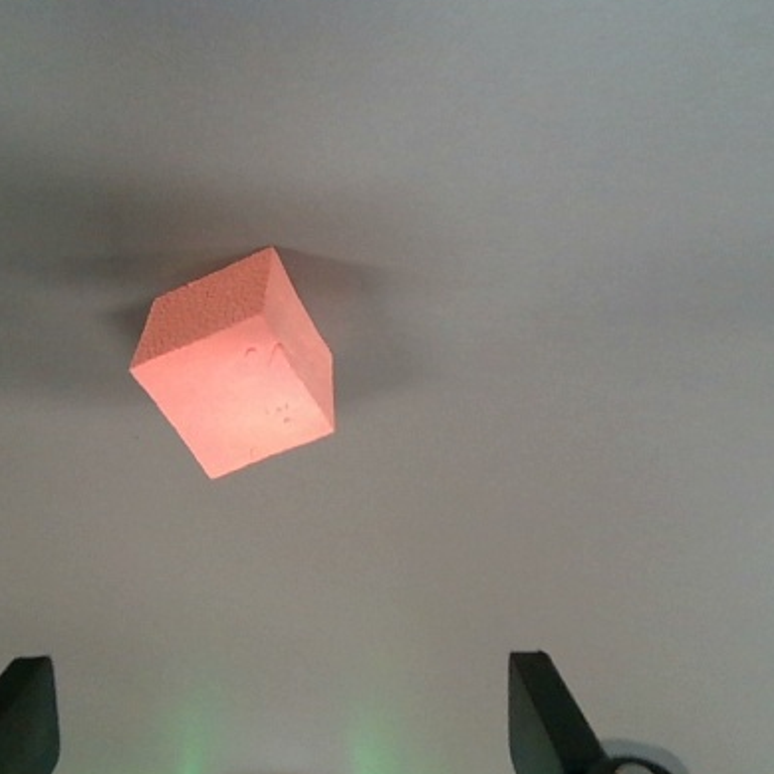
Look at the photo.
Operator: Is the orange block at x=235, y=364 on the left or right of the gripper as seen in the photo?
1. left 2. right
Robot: 1.
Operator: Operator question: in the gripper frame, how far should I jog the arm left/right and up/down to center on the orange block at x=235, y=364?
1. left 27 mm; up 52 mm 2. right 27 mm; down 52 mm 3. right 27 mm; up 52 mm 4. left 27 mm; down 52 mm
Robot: 1.
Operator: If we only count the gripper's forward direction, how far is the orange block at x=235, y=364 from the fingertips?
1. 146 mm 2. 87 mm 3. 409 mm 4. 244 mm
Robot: 1.
